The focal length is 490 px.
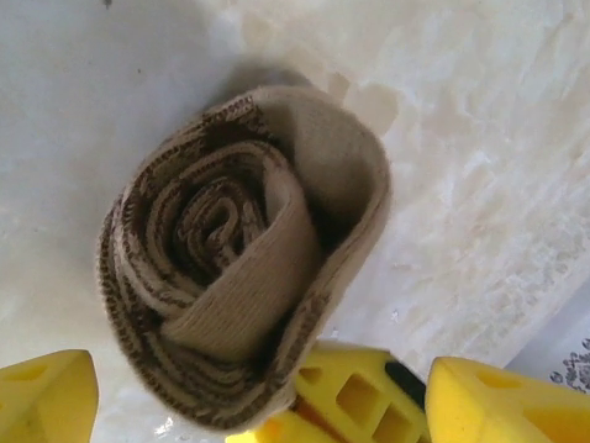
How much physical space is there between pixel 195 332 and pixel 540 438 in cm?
6.1

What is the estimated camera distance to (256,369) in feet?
0.341

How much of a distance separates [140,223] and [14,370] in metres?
0.038

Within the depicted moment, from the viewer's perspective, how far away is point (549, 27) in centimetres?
19.5

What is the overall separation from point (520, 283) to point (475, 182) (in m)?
0.217

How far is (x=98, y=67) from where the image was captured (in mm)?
94

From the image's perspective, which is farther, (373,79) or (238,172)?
(373,79)

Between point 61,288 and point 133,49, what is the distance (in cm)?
6.4

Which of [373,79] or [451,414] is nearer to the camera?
[451,414]

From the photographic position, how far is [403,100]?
0.164 meters

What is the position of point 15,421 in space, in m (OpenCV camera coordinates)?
(-0.038, 0.027, 0.064)

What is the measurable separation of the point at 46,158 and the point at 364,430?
0.333 ft

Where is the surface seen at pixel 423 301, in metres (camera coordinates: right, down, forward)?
(0.076, 0.047, 0.297)

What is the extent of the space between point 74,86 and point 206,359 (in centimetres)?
6.2

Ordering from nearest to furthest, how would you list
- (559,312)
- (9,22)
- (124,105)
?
1. (9,22)
2. (124,105)
3. (559,312)

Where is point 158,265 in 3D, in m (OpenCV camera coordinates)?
(-0.029, 0.010, 0.103)

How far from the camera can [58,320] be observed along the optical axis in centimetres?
12.8

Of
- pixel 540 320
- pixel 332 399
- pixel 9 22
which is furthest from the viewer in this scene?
pixel 540 320

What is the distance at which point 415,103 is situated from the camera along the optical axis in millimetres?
169

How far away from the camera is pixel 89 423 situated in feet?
0.299

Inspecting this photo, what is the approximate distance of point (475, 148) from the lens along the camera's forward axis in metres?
0.218

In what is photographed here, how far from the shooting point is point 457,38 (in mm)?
162

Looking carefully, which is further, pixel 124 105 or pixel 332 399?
pixel 332 399
